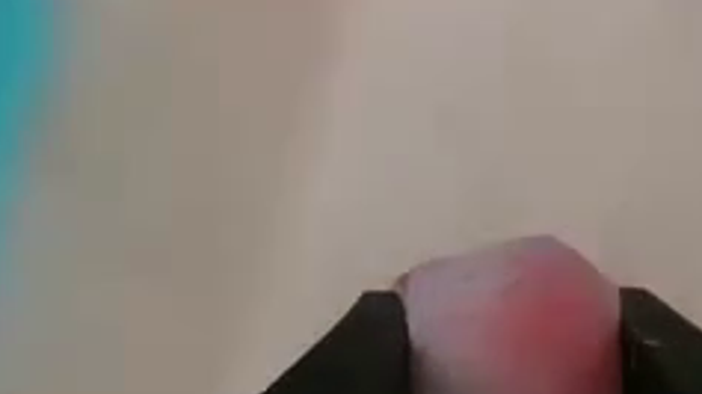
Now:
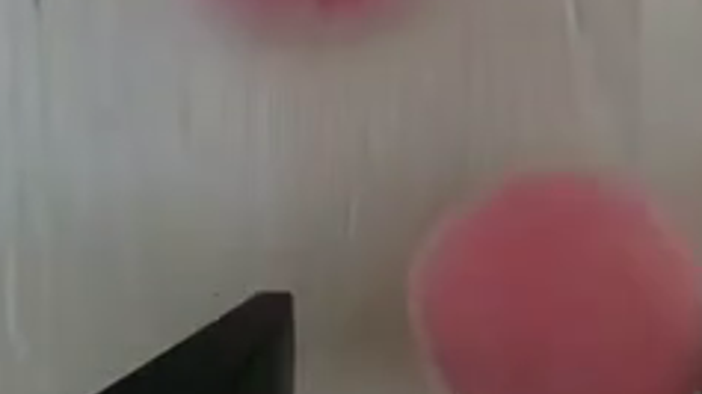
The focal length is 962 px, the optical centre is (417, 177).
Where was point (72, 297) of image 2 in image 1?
[683, 41]
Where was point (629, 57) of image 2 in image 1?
out of view
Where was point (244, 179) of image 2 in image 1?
out of view
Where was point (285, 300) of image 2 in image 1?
on the gripper
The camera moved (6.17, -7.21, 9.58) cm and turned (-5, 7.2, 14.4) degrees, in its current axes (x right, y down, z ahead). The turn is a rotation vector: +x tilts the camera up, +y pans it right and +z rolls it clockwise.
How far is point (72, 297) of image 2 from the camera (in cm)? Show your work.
In image 1: (683, 41)
Lens distortion: small
With the camera's turn undone = (683, 41) rotated by (5, -7.2, -14.4) degrees = (510, -88)
Shift in x = 510 - 72 = 438 px
Pixels from centre = 510 - 417 = 93 px
Depth = (focal length × move right - pixels from centre × move ahead) / shift = (962 × 6.17 - 93 × 9.58) / 438 = (5935.54 - 890.94) / 438 = 5044.6 / 438 = 11.5 cm
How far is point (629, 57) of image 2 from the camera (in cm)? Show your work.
In image 1: out of view, so can't triangulate
Estimated depth ≈ 11.5 cm
